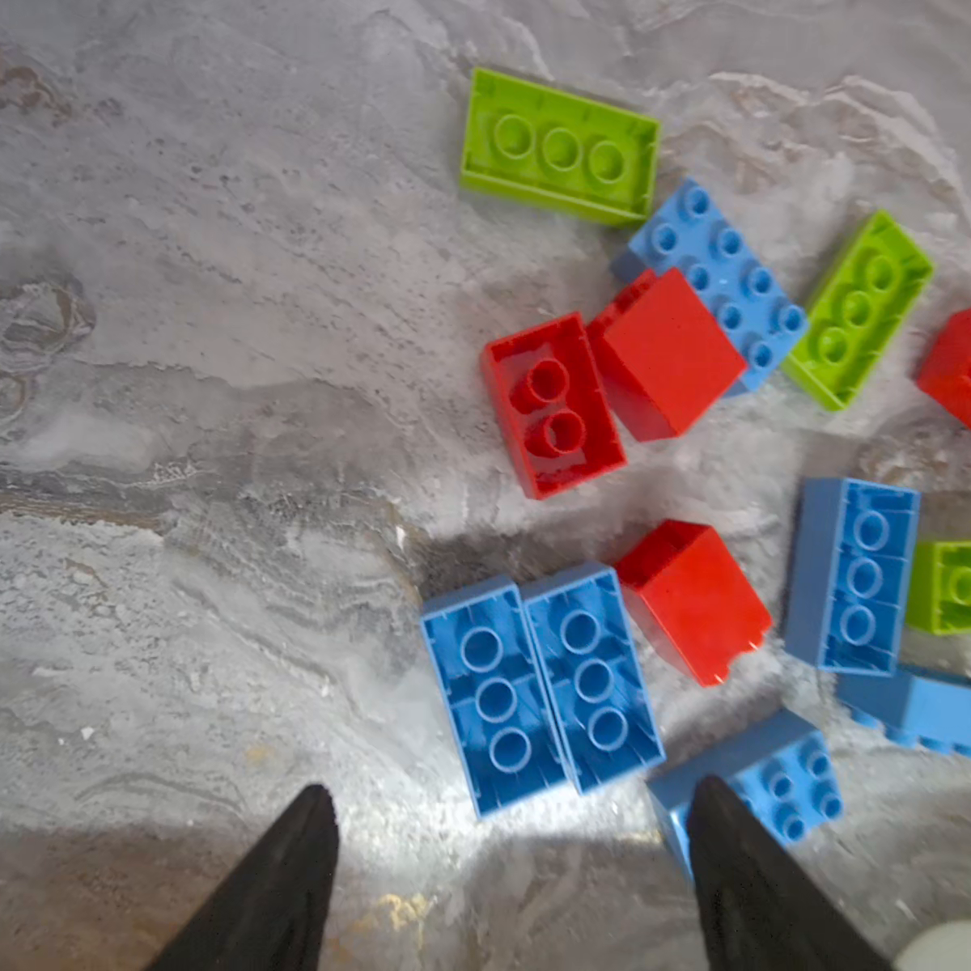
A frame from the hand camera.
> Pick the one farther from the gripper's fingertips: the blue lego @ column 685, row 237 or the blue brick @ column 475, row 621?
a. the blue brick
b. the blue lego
b
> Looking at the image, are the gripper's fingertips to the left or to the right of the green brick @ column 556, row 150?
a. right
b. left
b
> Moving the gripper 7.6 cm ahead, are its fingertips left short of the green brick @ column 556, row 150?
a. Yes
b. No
a
